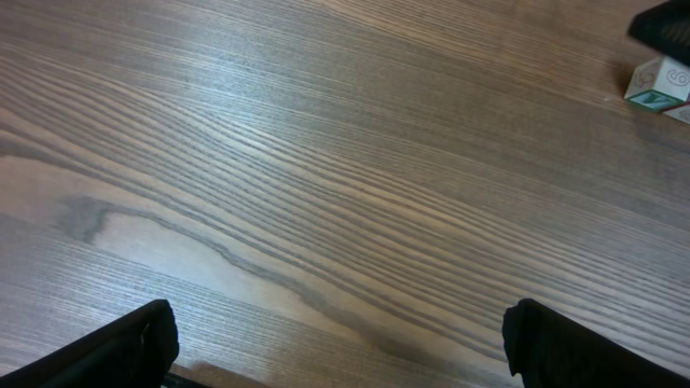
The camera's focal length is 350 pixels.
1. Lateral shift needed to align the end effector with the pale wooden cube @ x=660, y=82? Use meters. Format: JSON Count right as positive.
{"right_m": 0.252}
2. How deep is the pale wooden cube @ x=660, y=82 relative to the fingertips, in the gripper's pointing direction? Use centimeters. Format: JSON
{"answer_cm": 21.9}
